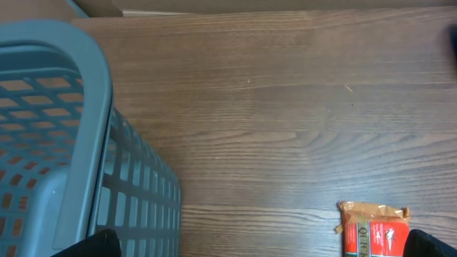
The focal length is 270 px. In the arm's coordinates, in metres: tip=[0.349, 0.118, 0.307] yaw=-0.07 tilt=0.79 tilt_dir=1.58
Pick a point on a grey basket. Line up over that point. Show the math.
Grey basket: at (84, 181)
Where the gripper would land: (274, 243)
Gap right in the picture ≈ -0.099 m
Gap up in the picture ≈ 0.032 m
Picture right, in the arm's axes = (cos(yaw), sin(yaw)) = (cos(-0.07), sin(-0.07)) = (0.998, -0.070)
Picture up, in the arm's axes = (-sin(yaw), cos(yaw)) = (0.070, 0.998)
Move = gap right * picture right + gap up * picture up = -0.099 * (0.998, -0.070) + 0.032 * (0.070, 0.998) = (-0.097, 0.039) m
Goal = tip + move = (0.349, 0.118) + (-0.097, 0.039) = (0.252, 0.157) m
Distance to move = sqrt((-0.097)^2 + 0.039^2) = 0.105 m
Lined up before the move (within 0.02 m)? 0.105 >= 0.02, so no
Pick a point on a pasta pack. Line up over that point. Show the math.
Pasta pack: at (374, 222)
Where the gripper would land: (274, 243)
Gap right in the picture ≈ 0.135 m
Gap up in the picture ≈ 0.028 m
Picture right, in the arm's axes = (cos(yaw), sin(yaw)) = (cos(-0.07), sin(-0.07)) = (0.998, -0.070)
Picture up, in the arm's axes = (-sin(yaw), cos(yaw)) = (0.070, 0.998)
Move = gap right * picture right + gap up * picture up = 0.135 * (0.998, -0.070) + 0.028 * (0.070, 0.998) = (0.137, 0.018) m
Goal = tip + move = (0.349, 0.118) + (0.137, 0.018) = (0.486, 0.136) m
Distance to move = sqrt(0.137^2 + 0.018^2) = 0.138 m
Lined up before the move (within 0.02 m)? 0.138 >= 0.02, so no
